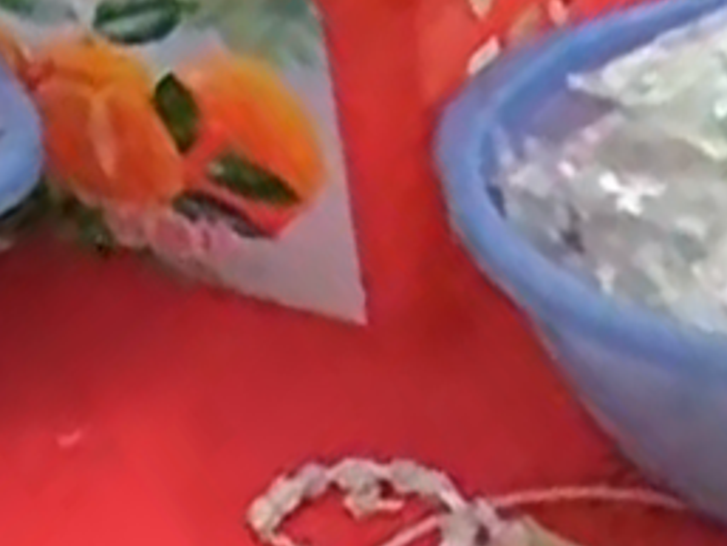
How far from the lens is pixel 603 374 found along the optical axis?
0.530 m

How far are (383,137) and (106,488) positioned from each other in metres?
0.140

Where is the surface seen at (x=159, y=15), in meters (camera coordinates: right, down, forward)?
(-0.066, -0.084, 0.648)

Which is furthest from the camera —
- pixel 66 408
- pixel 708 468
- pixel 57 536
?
pixel 66 408

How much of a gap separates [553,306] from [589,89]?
0.079 m

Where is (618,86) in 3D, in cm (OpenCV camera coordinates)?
(7.0, -5.2, 56.7)

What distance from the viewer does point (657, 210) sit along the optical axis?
53.7 centimetres

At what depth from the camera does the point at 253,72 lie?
2.106 feet

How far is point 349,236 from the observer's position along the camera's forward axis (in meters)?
0.662

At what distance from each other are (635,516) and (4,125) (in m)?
0.220

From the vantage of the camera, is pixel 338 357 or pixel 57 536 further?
pixel 338 357

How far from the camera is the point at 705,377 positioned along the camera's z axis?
498 mm

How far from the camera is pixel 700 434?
1.703 ft

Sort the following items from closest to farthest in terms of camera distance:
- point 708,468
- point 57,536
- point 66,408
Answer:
point 708,468
point 57,536
point 66,408

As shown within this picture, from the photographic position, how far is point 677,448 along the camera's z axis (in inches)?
20.97

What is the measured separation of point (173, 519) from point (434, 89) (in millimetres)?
153

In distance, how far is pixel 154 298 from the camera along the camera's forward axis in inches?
27.61

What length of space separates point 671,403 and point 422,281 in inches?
6.39

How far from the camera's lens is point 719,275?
52.2cm

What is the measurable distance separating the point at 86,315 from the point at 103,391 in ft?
0.148

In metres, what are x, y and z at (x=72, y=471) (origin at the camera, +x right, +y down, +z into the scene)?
(-0.090, 0.062, 0.621)

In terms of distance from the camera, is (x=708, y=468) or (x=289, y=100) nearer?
(x=708, y=468)
